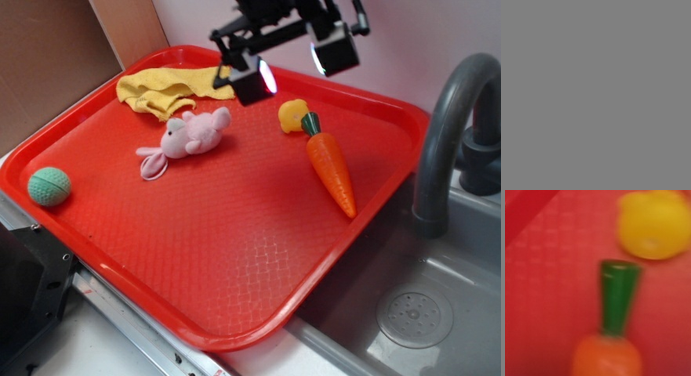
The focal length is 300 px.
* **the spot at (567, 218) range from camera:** 14.6 centimeters
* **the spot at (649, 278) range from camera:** 13.7 centimeters
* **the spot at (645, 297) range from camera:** 13.8 centimeters
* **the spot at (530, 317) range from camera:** 15.2 centimeters
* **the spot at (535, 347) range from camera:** 15.2 centimeters
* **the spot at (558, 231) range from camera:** 14.8 centimeters
